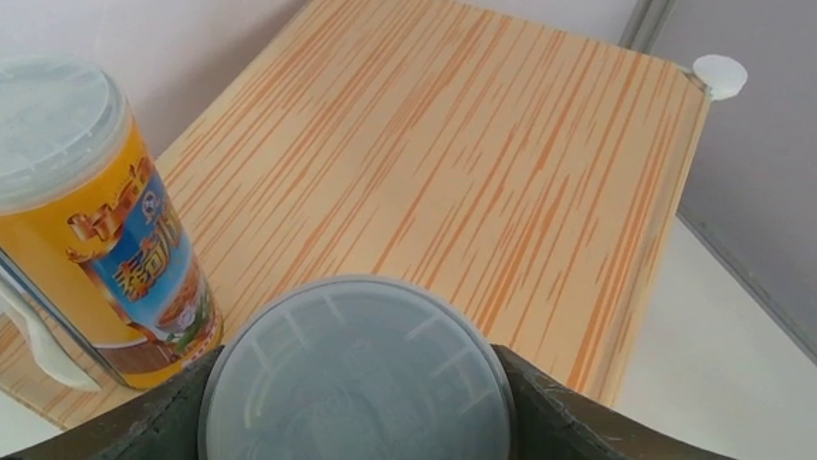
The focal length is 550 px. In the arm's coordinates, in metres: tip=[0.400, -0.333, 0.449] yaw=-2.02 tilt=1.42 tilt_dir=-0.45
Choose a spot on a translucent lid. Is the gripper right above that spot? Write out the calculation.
Translucent lid: at (355, 423)
Going straight down, the gripper lands at: (359, 362)
Offset right in the image ≈ -0.001 m
Offset up in the image ≈ -0.026 m
Image right, in the arm's axes = (cos(yaw), sin(yaw)) = (cos(-2.02), sin(-2.02)) = (-0.434, -0.901)
Image up, in the arm's axes = (-sin(yaw), cos(yaw)) = (0.901, -0.434)
Move = offset right * image right + offset up * image up = -0.001 * (-0.434, -0.901) + (-0.026) * (0.901, -0.434) = (-0.023, 0.012) m
Goal = tip + move = (0.400, -0.333) + (-0.023, 0.012) = (0.377, -0.321) m
Length of the move = sqrt((-0.023)^2 + 0.012^2) = 0.026 m
Lined up (within 0.02 m)? 0.026 >= 0.02, so no
